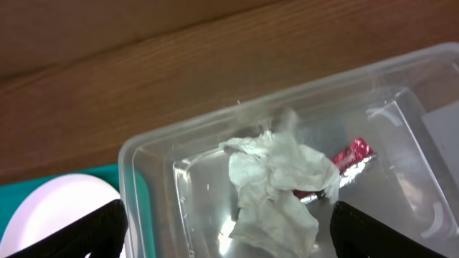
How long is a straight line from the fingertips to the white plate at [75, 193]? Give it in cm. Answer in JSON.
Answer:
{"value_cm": 29.2}
